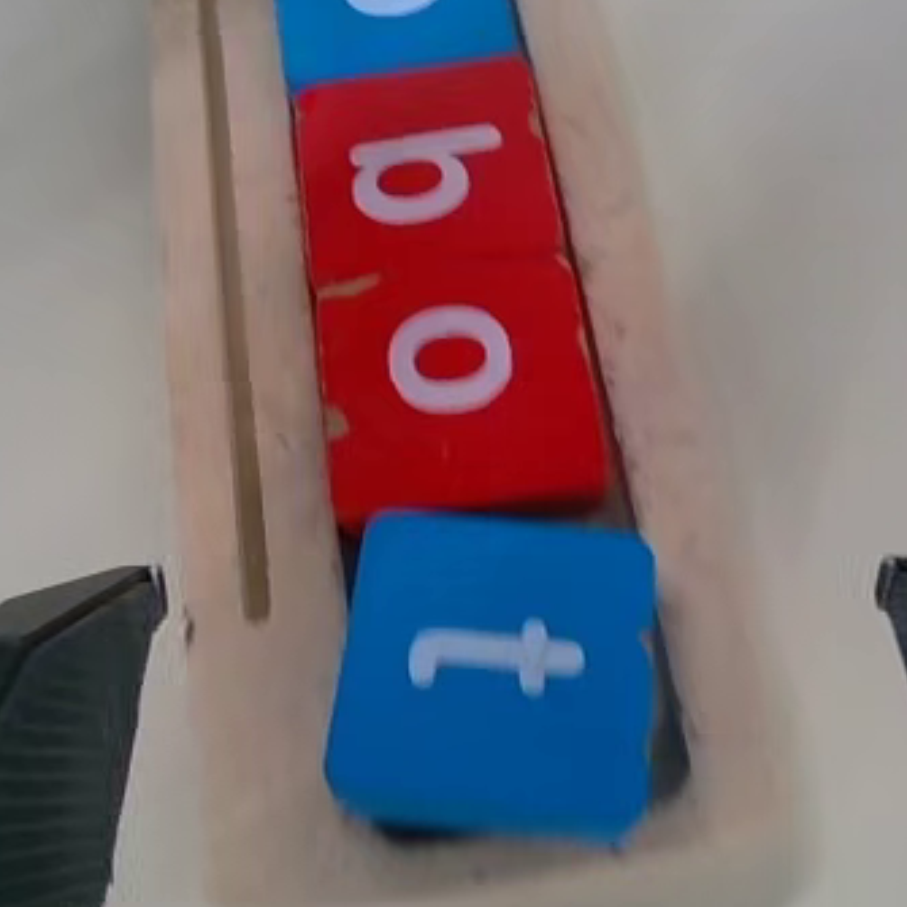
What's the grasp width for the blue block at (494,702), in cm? ~2.9 cm
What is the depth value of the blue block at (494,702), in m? ~0.097 m
